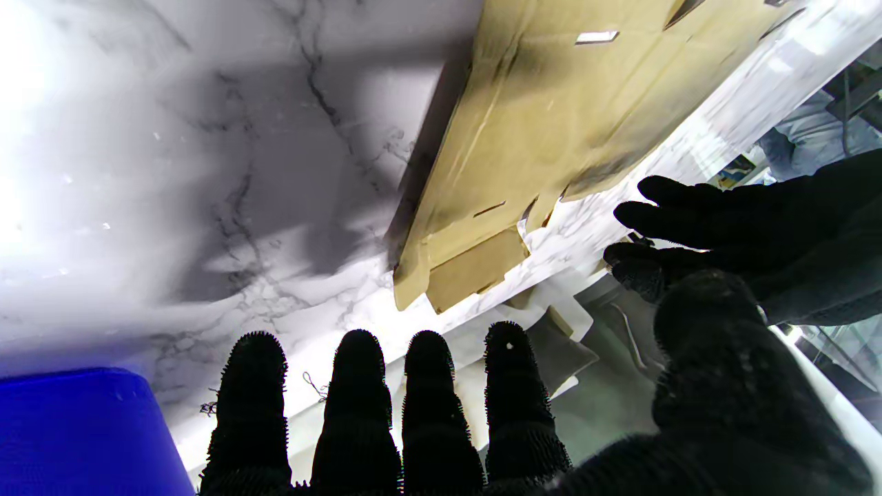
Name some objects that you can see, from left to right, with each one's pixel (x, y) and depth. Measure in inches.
- blue plastic bin: [99, 432], 5.2 in
- flattened cardboard box: [560, 98], 6.8 in

